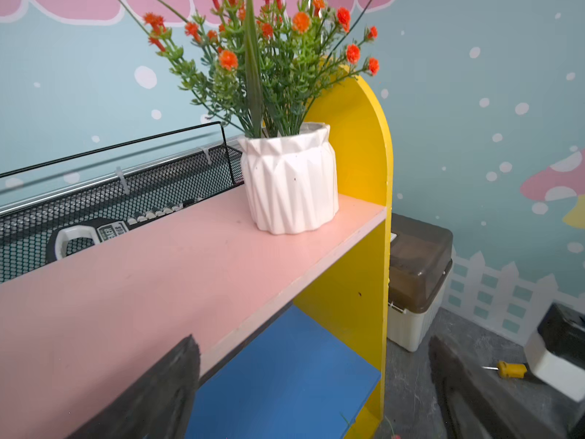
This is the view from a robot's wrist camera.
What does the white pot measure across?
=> The white pot is approximately 8.0 cm in width.
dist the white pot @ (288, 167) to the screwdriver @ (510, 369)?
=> The vector from the white pot @ (288, 167) to the screwdriver @ (510, 369) has a length of 56.8 cm.
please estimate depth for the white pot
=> In this image, the depth of the white pot is roughly 19.5 cm.
